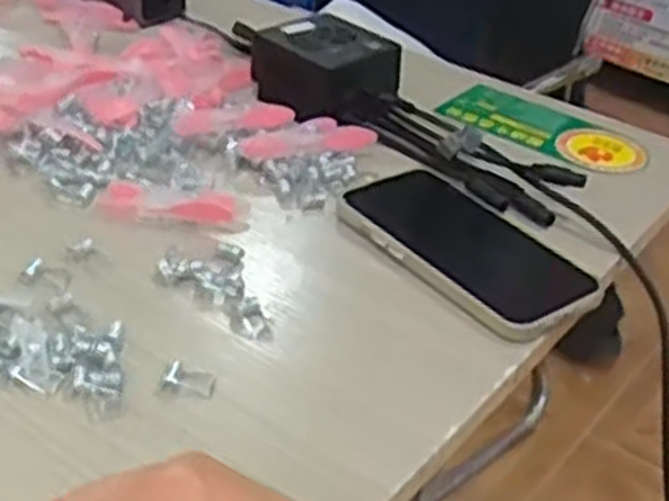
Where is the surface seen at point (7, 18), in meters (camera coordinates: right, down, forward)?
(-0.251, -0.178, 0.763)

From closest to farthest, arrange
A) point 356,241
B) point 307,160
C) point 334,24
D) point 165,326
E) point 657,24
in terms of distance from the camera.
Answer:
1. point 165,326
2. point 356,241
3. point 307,160
4. point 334,24
5. point 657,24

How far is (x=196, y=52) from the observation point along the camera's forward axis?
2.305 ft

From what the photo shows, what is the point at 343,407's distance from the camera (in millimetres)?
426

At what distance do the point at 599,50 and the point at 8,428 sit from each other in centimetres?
225.6

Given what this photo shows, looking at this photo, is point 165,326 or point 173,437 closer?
point 173,437

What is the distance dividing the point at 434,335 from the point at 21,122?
0.285 meters

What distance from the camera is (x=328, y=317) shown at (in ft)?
1.556

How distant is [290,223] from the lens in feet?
1.824

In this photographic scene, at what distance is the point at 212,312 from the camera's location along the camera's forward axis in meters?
0.474

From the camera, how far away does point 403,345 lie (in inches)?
18.42

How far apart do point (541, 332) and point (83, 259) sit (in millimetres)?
231

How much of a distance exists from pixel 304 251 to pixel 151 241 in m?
0.081

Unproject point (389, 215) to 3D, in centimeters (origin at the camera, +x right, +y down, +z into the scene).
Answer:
(3.0, -1.9, 53.3)

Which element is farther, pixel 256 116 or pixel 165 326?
pixel 256 116

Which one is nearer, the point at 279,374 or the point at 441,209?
the point at 279,374

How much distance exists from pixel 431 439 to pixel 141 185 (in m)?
0.232

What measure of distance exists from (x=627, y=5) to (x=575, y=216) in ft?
6.666

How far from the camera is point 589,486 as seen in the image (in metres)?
1.335

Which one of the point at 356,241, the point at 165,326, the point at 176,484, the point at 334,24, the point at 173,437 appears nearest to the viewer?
the point at 176,484

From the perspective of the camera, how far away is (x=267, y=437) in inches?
16.25

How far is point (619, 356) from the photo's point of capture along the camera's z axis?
1531 mm

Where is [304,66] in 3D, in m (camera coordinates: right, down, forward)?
(-0.019, -0.118, 0.634)
